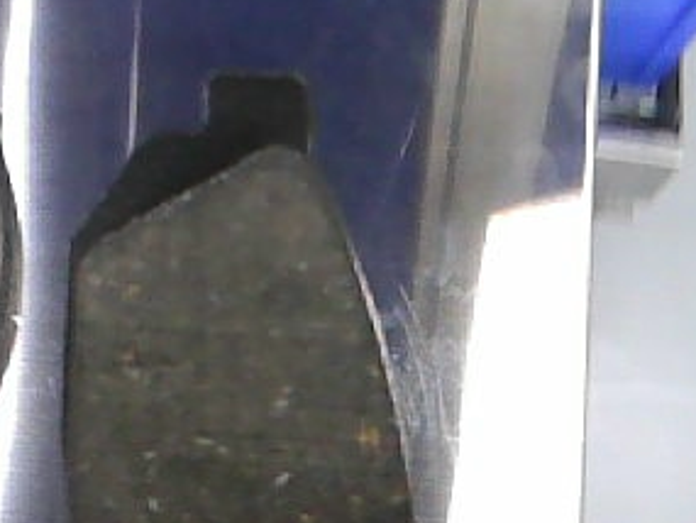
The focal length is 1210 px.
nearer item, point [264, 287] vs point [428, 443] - Point [264, 287]
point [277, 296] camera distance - 12 centimetres
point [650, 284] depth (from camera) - 122 centimetres
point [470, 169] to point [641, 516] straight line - 87 centimetres
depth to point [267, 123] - 13 centimetres
